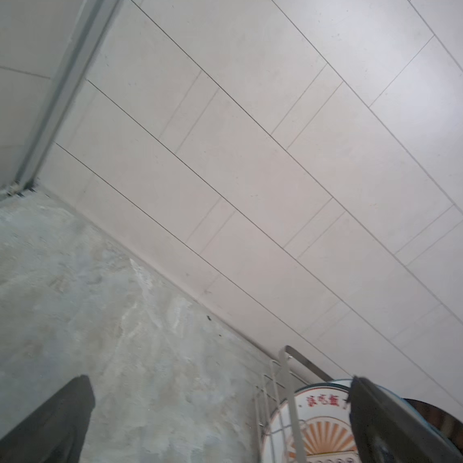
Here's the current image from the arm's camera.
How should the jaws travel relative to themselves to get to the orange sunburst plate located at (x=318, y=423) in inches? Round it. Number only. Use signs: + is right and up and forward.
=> [6, -12, 7]
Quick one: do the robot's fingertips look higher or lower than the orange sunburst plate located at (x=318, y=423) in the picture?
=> higher
